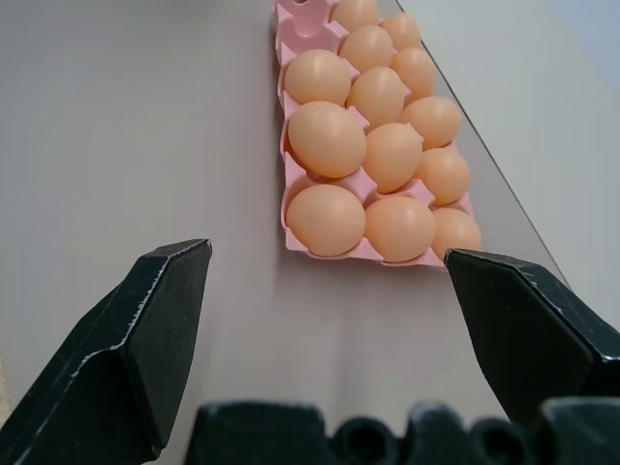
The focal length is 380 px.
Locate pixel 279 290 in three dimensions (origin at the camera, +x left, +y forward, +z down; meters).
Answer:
(0.013, 0.204, 0.031)

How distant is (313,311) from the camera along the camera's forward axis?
8.08 inches

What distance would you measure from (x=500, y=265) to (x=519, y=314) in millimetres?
10

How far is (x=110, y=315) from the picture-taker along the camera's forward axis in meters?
0.061

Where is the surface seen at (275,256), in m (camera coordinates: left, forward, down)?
(0.016, 0.215, 0.014)

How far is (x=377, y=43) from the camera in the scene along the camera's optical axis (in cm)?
27.9

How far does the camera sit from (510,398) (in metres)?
0.076

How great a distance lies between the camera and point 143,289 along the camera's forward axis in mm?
65

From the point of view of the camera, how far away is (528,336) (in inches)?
2.72

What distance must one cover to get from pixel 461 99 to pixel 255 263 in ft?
0.967

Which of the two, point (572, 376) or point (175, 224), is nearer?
point (572, 376)

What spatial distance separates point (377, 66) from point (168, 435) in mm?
260

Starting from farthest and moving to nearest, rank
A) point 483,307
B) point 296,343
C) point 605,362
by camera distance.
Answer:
point 296,343
point 483,307
point 605,362

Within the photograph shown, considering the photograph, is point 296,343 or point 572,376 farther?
point 296,343

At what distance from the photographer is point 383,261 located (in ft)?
0.722

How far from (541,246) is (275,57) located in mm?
273

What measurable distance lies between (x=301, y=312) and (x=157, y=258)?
13.7 cm

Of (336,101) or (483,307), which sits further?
(336,101)

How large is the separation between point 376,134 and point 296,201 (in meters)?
0.075

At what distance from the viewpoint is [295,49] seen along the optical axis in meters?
0.287

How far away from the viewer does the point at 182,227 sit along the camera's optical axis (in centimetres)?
19.9

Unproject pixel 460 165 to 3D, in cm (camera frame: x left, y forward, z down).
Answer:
(-10.3, 25.1, -4.4)

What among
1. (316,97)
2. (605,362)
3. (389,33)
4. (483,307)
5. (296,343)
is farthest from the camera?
(389,33)
